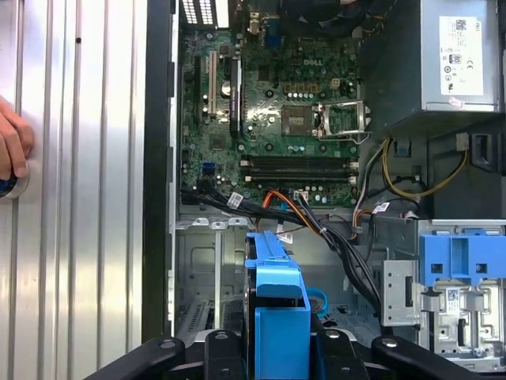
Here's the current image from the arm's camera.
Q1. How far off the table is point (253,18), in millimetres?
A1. 42mm

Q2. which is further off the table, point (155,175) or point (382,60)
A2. Point (155,175)

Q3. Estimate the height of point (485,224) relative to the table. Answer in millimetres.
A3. 159mm

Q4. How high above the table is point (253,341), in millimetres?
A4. 328mm

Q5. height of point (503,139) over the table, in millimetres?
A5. 156mm

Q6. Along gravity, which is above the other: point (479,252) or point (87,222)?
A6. Point (479,252)

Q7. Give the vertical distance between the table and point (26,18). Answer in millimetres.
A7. 0mm

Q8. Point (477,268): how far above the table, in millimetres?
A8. 160mm

